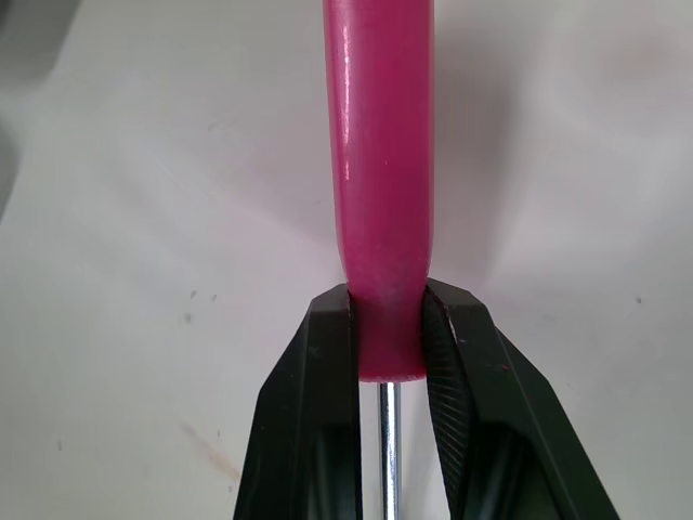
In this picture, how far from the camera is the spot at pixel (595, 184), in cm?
10.4 centimetres
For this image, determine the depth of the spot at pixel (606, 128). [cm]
10.2 centimetres
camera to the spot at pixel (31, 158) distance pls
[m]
0.124 metres
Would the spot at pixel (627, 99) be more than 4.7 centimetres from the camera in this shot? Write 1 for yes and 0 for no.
1
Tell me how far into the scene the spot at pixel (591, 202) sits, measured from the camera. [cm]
10.4 centimetres
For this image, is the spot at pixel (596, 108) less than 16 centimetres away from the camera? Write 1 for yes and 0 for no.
1
